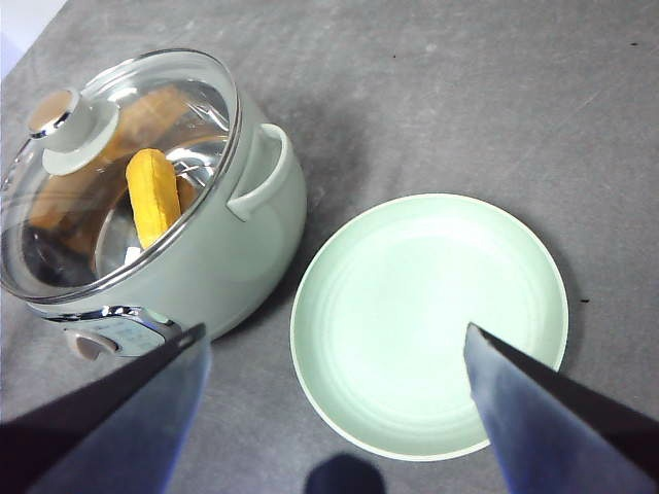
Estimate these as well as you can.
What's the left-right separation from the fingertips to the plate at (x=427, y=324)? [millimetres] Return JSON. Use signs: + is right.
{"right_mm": 69}

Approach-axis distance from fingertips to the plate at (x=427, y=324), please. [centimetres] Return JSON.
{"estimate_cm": 19}

